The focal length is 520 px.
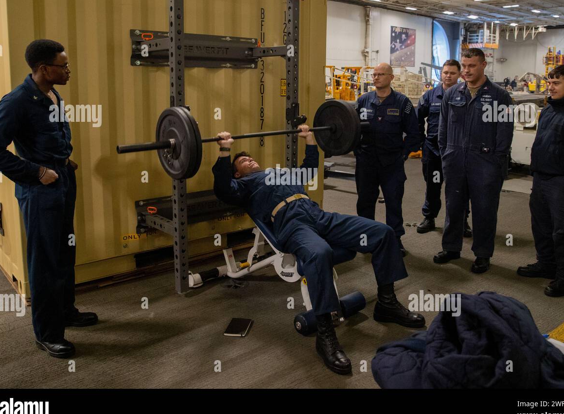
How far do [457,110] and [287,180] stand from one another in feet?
5.08

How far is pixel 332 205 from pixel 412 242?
5.22 feet

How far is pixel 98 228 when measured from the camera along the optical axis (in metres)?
3.50

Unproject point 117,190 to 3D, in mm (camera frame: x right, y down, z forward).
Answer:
(-1115, -113, 3545)

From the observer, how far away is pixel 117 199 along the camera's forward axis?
11.7ft

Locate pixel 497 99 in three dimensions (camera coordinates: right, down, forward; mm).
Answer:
(1573, -787, 3745)

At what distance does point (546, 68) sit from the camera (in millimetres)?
14126

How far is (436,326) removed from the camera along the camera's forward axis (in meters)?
1.44

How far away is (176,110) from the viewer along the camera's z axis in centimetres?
278

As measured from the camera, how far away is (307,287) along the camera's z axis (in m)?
2.88

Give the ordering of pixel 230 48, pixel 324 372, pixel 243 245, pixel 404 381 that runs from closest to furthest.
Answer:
pixel 404 381 → pixel 324 372 → pixel 230 48 → pixel 243 245

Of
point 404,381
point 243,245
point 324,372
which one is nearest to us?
point 404,381

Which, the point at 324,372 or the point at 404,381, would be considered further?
the point at 324,372

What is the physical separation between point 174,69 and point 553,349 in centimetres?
241

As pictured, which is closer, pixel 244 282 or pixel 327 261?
pixel 327 261

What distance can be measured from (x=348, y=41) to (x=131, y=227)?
549 inches

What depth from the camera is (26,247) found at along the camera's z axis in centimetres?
313

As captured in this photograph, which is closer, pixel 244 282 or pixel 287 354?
pixel 287 354

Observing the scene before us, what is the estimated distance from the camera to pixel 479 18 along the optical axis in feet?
67.7

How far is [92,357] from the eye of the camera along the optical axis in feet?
8.93

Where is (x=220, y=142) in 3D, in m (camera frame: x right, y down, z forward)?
(-0.35, -0.37, 3.00)

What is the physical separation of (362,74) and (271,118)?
27.6ft

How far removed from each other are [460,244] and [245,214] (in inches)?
69.1
